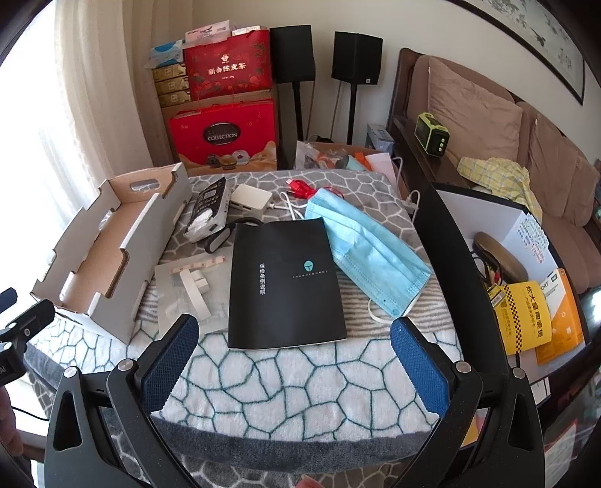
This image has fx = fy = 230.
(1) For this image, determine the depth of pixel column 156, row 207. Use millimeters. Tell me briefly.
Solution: From the viewpoint of this photo, pixel column 156, row 207 is 240 mm away.
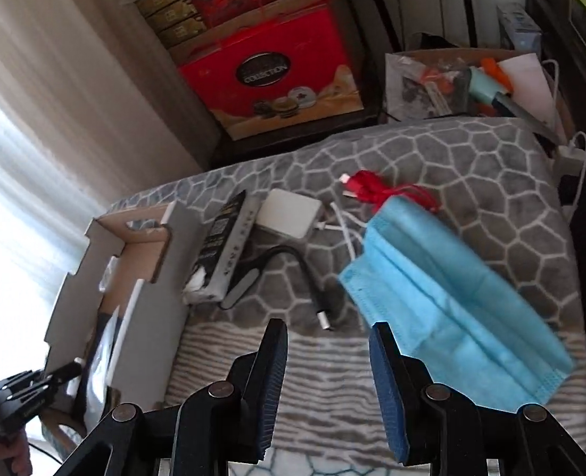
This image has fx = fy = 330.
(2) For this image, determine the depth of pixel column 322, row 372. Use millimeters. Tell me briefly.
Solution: From the viewpoint of this photo, pixel column 322, row 372 is 213 mm away.
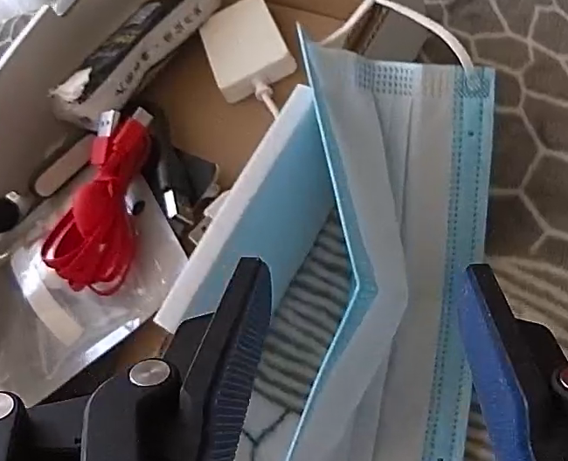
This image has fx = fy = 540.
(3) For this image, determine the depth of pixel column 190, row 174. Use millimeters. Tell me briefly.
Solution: From the viewpoint of this photo, pixel column 190, row 174 is 236 mm away.
